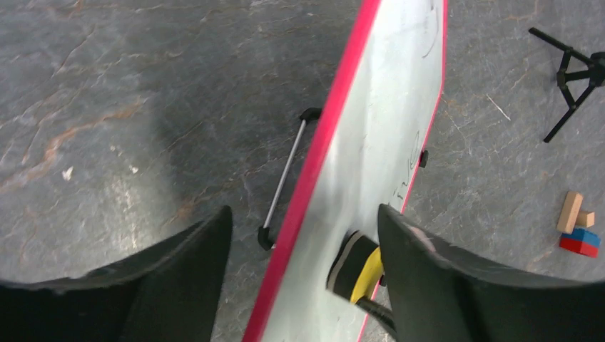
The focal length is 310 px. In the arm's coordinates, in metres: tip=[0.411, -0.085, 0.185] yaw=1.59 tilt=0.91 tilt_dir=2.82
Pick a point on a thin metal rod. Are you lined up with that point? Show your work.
Thin metal rod: pixel (303, 122)
Spot straight below the gripper: (303, 210)
Error right in the image ~ 0.072 m
Error up in the image ~ 0.064 m
Image right, in the arm's axes = (cos(yaw), sin(yaw)) = (cos(1.59), sin(1.59)) = (-0.019, 1.000)
Image up, in the arm's axes = (-sin(yaw), cos(yaw)) = (-1.000, -0.019)
Move = error right * image right + error up * image up = 0.072 * (-0.019, 1.000) + 0.064 * (-1.000, -0.019) = (-0.065, 0.071) m
New position = tip + move = (0.411, -0.085) + (-0.065, 0.071) = (0.346, -0.014) m
Distance to move = sqrt((-0.065)**2 + 0.071**2) = 0.096 m
Lined up (within 0.02 m)? 0.096 >= 0.02, so no
